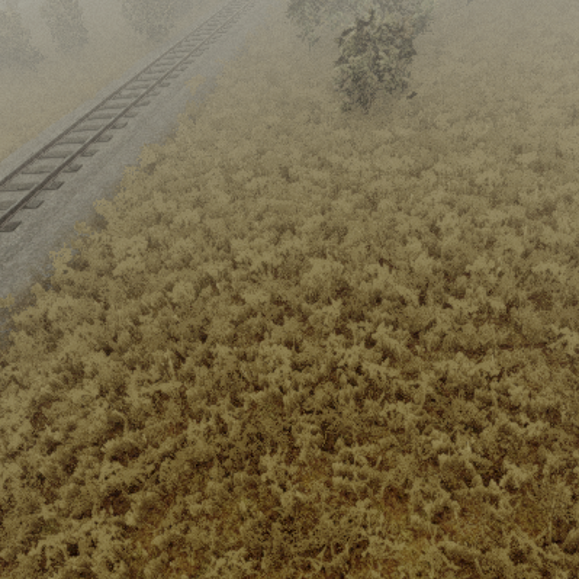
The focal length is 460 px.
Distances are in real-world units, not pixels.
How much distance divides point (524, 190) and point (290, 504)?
8878 mm

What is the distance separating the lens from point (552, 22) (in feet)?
63.2

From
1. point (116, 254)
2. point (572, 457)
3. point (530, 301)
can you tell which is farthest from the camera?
point (116, 254)

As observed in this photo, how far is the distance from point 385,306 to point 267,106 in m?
11.1

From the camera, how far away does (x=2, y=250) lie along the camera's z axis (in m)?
11.6

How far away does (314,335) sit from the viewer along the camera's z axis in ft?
28.7

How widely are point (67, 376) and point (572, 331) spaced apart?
8874 millimetres

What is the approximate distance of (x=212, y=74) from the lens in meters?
20.8

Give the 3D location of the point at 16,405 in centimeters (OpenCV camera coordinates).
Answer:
(-463, 196, 820)

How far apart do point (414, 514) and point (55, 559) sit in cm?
481

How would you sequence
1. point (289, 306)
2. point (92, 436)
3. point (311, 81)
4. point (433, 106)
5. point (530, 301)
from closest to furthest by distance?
1. point (92, 436)
2. point (530, 301)
3. point (289, 306)
4. point (433, 106)
5. point (311, 81)

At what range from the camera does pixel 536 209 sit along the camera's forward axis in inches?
416

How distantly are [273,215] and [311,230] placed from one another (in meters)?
1.45

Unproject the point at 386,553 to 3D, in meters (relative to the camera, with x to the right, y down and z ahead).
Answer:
(1.20, 3.22, 5.72)

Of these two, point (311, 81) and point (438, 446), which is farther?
point (311, 81)

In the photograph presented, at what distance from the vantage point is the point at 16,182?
1451 cm

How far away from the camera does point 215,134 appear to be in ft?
51.2

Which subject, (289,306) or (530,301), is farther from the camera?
(289,306)

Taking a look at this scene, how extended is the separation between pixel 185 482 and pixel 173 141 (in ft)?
37.7

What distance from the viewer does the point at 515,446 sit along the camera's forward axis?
6451 millimetres

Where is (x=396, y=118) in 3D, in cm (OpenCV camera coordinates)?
(338, -537, 1423)

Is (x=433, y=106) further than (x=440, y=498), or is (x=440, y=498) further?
(x=433, y=106)
